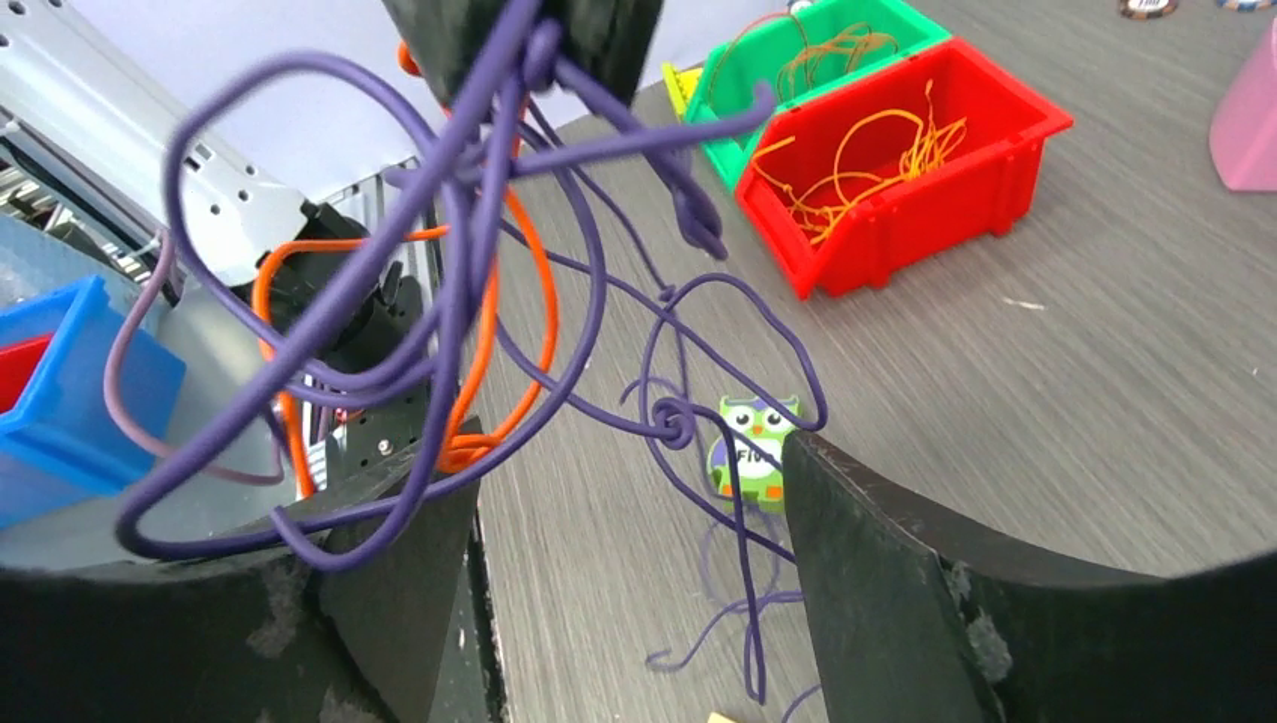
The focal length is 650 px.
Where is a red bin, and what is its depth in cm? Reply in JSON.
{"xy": [964, 202], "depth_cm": 40.5}
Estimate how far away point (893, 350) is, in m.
0.412
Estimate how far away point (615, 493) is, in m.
0.411
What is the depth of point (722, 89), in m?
0.551
